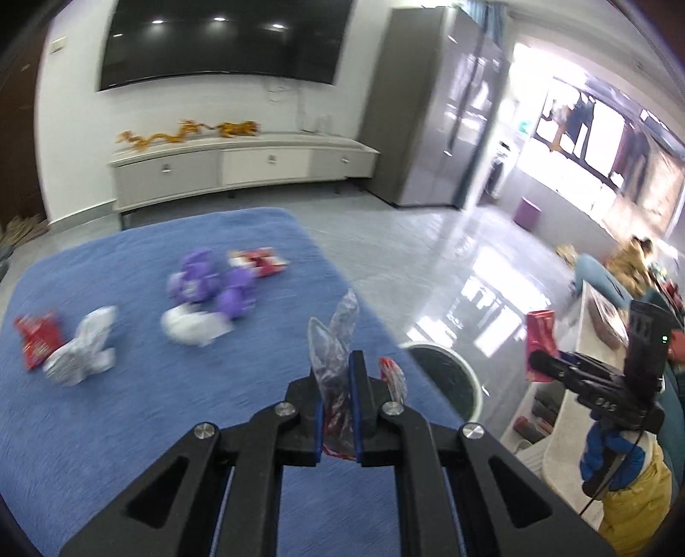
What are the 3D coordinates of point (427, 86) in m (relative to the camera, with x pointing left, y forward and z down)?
(-0.593, 1.305, -1.354)

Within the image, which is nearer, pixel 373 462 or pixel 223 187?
pixel 373 462

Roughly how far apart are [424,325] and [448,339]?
0.387ft

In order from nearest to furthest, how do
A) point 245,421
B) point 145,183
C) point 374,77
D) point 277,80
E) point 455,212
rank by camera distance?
point 245,421, point 145,183, point 277,80, point 374,77, point 455,212

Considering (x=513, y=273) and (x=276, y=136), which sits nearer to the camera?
(x=276, y=136)

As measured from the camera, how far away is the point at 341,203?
1.755m

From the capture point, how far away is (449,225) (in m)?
1.960

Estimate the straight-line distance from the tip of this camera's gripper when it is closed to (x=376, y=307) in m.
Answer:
0.933

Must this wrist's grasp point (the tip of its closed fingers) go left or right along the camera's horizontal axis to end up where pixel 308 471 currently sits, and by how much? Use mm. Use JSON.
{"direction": "left", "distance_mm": 26}

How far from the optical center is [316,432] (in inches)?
2.76

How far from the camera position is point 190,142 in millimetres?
1110

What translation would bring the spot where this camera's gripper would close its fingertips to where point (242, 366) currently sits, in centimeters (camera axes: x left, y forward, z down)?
(9.6, 11.2, 4.3)

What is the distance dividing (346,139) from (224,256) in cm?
181.2

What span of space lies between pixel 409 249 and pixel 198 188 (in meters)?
1.263

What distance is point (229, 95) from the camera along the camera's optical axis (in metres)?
1.180

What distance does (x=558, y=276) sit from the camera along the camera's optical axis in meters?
1.926

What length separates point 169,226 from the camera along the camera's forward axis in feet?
1.253

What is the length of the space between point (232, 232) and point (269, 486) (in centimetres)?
41.8

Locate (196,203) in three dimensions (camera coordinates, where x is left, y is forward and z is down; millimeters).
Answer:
(878, 1389, -526)

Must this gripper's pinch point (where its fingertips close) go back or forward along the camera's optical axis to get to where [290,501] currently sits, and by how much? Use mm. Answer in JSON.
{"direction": "forward", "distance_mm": 26}

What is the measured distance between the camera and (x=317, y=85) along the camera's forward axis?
1.446 metres

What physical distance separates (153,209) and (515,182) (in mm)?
4051

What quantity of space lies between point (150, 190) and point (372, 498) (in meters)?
1.517

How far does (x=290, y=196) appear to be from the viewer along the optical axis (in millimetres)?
1673

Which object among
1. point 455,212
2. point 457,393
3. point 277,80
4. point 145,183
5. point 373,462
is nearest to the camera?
point 373,462

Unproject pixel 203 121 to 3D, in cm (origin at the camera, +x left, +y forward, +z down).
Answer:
(81.7, 118.9, -100.9)
